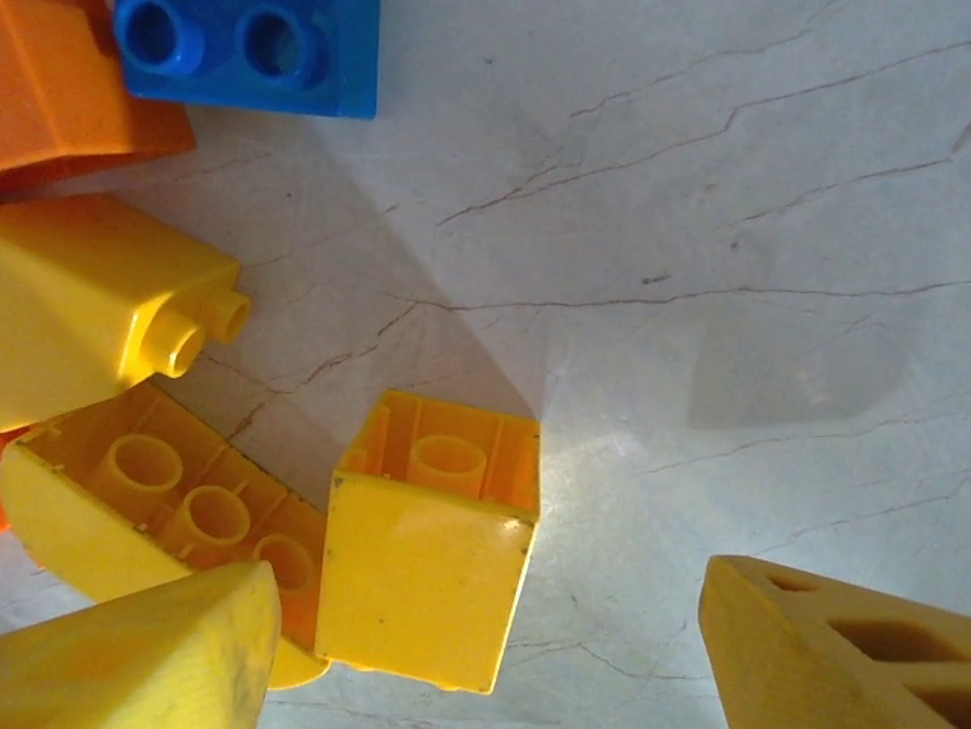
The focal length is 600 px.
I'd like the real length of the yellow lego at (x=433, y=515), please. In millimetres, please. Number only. 48
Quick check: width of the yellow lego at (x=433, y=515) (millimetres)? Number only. 31
